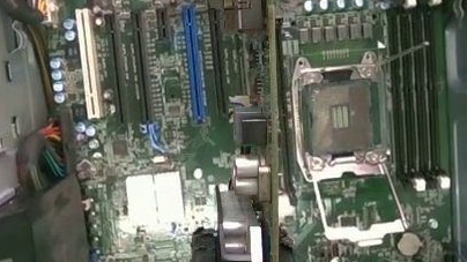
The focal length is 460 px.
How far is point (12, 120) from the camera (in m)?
0.312
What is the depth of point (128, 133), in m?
0.371
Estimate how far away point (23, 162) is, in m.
0.305
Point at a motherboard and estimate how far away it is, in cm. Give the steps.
Position in the image: (154, 75)
Edge pixels: (75, 146), (444, 82)
Size in pixels = √((444 - 75)² + (146 - 82)²) = 375 px
Actual size ≈ 30.7 cm
Distance = focal length × actual size / size in pixels = 460 × 30.7 / 375 = 37.7 cm
